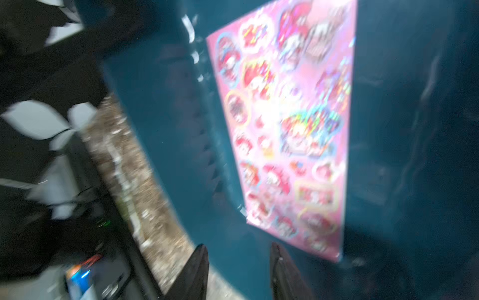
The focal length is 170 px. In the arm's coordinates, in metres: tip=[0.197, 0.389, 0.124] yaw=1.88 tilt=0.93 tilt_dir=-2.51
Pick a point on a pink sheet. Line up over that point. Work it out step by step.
Pink sheet: pixel (282, 53)
Going straight down, the gripper lands at: (275, 240)
Error right in the image ~ 0.038 m
Error up in the image ~ 0.102 m
Image right, in the arm's axes = (cos(yaw), sin(yaw)) = (cos(1.88), sin(1.88)) = (-0.304, 0.953)
Image up, in the arm's axes = (-sin(yaw), cos(yaw)) = (-0.953, -0.304)
Move = error right * image right + error up * image up = 0.038 * (-0.304, 0.953) + 0.102 * (-0.953, -0.304) = (-0.109, 0.005) m
Goal = tip + move = (0.197, 0.389) + (-0.109, 0.005) = (0.088, 0.394) m
Distance to move = sqrt((-0.109)**2 + 0.005**2) = 0.109 m
Lined up already (within 0.02 m)? 0.109 >= 0.02, so no
